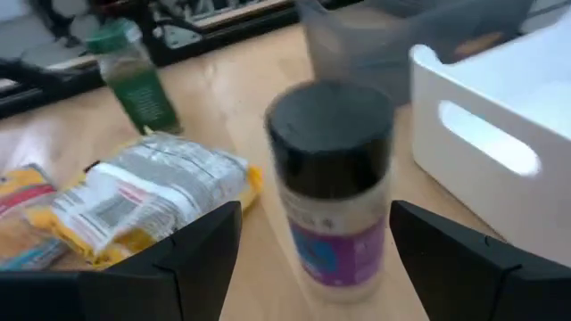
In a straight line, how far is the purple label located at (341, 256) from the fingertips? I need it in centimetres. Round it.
3 cm

